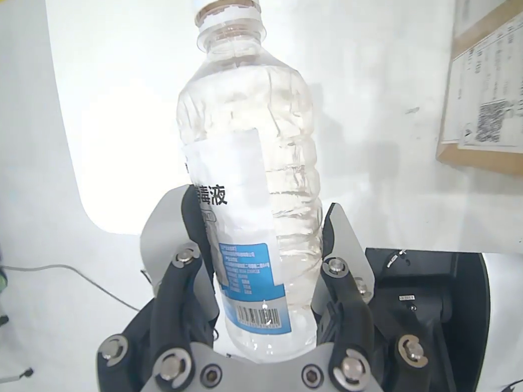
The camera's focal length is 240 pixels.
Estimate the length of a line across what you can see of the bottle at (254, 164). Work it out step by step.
Physical size ~ 5.5 cm
Endpoints: (191, 178), (315, 152)
Apparent size = sqrt((315 - 191)**2 + (178 - 152)**2) = 127 px
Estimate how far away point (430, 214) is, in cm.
25.2
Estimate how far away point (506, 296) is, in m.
0.51
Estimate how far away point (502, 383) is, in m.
0.53
